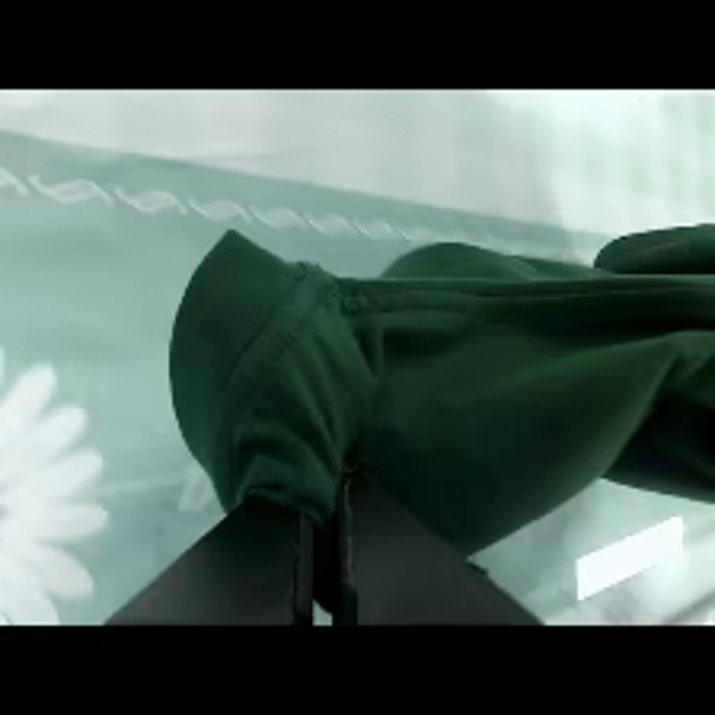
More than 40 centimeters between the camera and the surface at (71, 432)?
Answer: no
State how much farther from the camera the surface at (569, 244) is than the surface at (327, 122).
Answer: Looks like 16 centimeters.
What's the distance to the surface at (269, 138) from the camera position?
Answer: About 37 centimeters from the camera.
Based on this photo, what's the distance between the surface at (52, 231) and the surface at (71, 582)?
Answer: Around 13 centimeters.
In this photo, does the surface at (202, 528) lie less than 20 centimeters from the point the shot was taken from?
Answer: no
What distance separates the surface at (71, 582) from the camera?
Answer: 29 centimeters, roughly.
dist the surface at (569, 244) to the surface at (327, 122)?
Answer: I get 24 centimeters.
